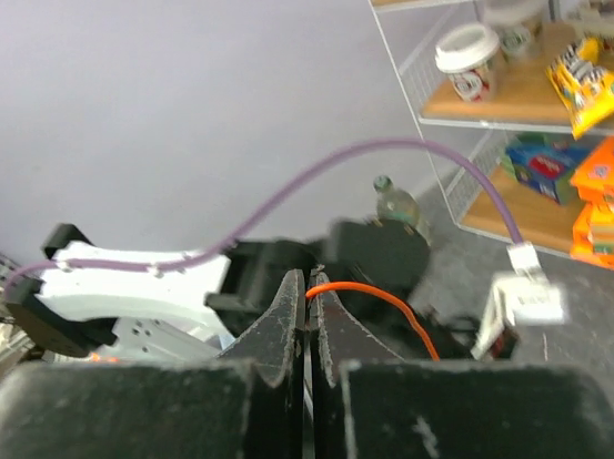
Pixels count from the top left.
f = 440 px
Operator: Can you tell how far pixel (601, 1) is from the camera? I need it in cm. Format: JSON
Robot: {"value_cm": 47.7}
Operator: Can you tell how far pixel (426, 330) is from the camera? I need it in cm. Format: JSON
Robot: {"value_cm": 31.7}
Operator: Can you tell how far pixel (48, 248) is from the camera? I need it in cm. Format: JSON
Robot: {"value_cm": 41.2}
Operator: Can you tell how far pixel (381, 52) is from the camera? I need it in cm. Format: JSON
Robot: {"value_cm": 72.7}
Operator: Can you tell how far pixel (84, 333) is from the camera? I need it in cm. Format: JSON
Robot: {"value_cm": 43.8}
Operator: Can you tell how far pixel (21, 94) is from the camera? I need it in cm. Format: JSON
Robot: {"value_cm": 58.9}
